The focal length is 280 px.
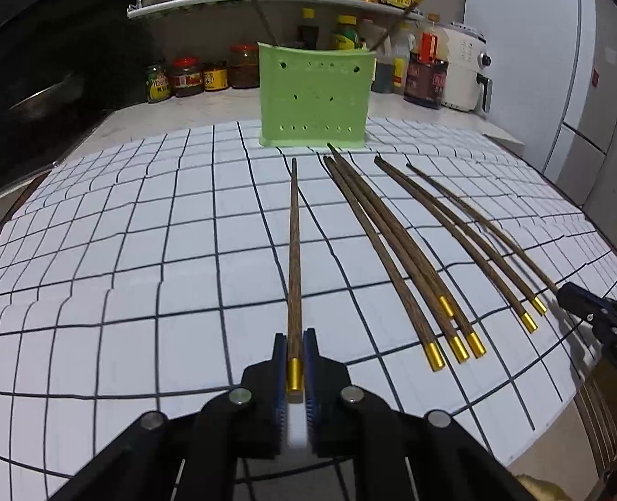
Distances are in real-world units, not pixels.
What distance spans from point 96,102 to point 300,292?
35.22 inches

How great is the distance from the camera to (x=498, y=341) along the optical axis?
0.486 ft

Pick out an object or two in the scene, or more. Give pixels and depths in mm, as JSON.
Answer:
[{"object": "white gridded mat", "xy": [110, 258], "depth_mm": 178}, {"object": "green utensil holder", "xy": [316, 99], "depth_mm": 305}]

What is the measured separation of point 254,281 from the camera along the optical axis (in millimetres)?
173

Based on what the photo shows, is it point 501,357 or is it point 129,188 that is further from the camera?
point 129,188

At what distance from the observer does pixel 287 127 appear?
32.7 cm

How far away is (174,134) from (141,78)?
0.47 metres

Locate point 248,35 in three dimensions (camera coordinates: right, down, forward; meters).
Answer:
(-0.161, -0.630, 0.625)

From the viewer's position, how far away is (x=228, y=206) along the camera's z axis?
234 millimetres

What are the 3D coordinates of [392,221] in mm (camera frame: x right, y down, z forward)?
(70, -25, 226)

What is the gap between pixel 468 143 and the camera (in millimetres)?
466

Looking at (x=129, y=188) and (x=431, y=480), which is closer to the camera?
(x=431, y=480)

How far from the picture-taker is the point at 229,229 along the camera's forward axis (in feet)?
0.69

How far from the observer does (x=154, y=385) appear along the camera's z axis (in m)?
0.12

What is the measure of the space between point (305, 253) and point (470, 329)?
4.83 inches

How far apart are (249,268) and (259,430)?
5.03 inches

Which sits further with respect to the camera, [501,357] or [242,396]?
[501,357]

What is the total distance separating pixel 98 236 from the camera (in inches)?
7.77
